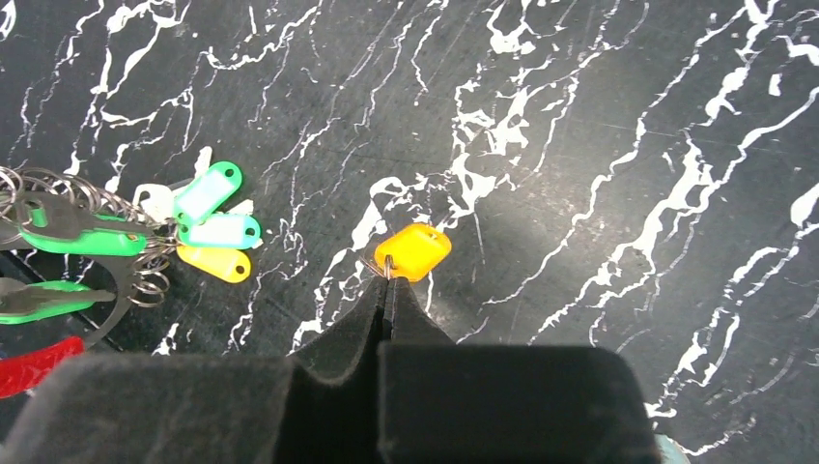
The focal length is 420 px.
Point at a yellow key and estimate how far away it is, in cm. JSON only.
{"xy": [223, 261], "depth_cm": 26.6}
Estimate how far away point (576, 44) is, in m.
0.232
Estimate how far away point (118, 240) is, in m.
0.201
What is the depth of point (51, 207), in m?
0.175
